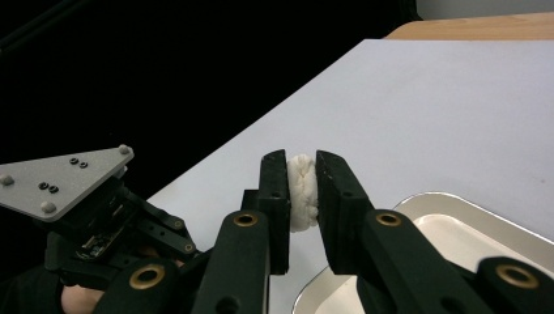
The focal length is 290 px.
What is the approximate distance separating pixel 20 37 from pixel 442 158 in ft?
3.579

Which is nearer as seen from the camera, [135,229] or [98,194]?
[98,194]

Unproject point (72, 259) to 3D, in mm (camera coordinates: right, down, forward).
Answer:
(-121, 61, 168)

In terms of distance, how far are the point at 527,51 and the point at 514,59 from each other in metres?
0.016

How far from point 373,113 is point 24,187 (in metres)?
0.336

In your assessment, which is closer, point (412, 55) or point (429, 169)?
point (429, 169)

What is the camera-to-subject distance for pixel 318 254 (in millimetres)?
243

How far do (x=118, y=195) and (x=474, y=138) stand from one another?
29.2 centimetres

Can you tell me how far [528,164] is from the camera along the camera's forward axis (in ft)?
0.694

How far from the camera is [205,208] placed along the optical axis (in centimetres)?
38.0

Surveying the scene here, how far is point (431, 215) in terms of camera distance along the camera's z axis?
0.709 ft

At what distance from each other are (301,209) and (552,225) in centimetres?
18.7

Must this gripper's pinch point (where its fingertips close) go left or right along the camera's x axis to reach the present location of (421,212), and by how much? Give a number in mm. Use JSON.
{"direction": "right", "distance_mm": 103}

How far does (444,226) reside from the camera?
20.5 centimetres

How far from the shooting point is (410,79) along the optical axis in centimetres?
37.4

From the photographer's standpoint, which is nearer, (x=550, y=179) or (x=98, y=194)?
(x=98, y=194)

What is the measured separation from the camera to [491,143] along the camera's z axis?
0.788 feet

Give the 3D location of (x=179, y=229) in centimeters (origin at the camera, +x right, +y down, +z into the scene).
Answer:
(-7.3, 5.5, 21.5)

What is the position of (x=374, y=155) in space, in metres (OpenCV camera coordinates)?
(0.104, -0.002, 0.300)

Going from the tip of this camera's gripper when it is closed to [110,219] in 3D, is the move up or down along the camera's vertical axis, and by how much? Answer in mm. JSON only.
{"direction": "down", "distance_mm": 33}

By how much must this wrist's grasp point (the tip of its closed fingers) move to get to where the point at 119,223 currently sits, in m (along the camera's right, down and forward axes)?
(-0.111, 0.037, 0.073)

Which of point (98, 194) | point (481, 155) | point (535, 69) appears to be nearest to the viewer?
point (98, 194)

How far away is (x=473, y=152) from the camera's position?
24.3 centimetres

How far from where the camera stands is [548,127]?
0.226 m

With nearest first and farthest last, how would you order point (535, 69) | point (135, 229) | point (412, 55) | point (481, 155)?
point (135, 229) → point (481, 155) → point (535, 69) → point (412, 55)

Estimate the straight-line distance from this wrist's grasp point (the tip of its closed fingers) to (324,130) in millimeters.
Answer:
279

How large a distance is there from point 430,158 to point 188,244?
22.1 cm
